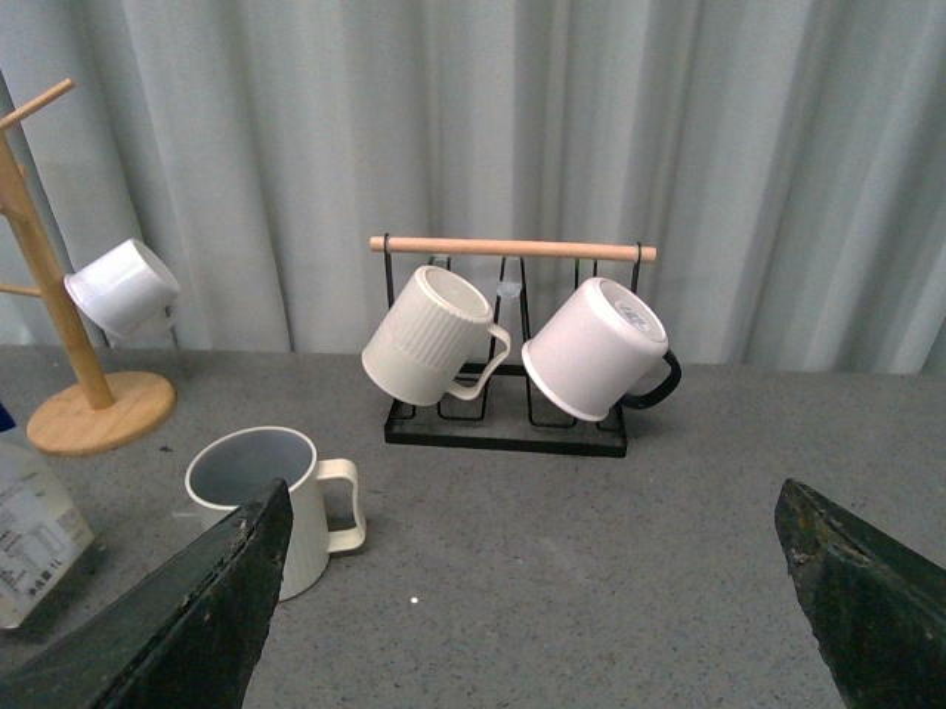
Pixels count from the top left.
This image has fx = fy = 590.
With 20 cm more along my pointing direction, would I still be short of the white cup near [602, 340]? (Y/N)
Y.

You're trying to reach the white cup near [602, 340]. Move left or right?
Right.

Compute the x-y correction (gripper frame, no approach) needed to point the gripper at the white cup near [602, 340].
8.9 cm right; 14.3 cm down.

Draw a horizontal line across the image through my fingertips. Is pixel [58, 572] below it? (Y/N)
Y.

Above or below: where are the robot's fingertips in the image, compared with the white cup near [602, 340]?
Below.

